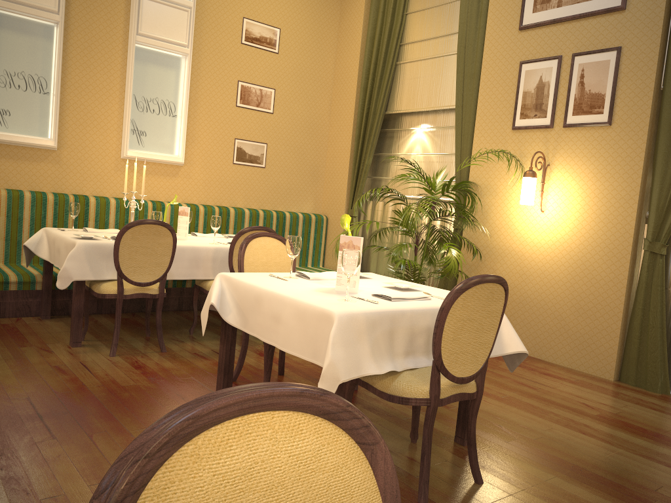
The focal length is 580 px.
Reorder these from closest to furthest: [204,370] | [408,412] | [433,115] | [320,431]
1. [320,431]
2. [408,412]
3. [204,370]
4. [433,115]

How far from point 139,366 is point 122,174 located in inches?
110

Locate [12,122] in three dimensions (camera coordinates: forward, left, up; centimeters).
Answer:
(534, 297, 118)

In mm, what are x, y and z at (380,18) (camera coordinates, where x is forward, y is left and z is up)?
(6803, -525, 2727)

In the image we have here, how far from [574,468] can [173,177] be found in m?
4.89

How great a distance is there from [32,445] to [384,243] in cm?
485

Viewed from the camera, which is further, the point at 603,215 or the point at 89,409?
the point at 603,215

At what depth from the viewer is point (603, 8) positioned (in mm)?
4697

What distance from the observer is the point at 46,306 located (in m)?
4.79

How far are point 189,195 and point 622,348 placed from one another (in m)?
4.52

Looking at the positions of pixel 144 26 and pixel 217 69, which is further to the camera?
pixel 217 69

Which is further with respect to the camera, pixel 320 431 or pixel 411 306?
pixel 411 306

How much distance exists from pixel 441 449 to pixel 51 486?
5.82ft

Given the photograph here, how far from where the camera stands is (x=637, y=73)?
450 cm

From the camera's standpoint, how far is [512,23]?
17.7 feet

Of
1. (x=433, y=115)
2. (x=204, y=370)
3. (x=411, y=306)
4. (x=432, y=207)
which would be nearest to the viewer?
(x=411, y=306)

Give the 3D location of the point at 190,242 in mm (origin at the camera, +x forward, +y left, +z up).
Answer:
(4672, 1167, 71)

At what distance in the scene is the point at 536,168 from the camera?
4941 millimetres

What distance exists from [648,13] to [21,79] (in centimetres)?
536

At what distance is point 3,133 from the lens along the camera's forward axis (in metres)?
5.20

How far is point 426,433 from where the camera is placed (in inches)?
94.4

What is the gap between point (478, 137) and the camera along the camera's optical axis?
5662 millimetres

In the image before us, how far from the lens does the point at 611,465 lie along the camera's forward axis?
2928 mm
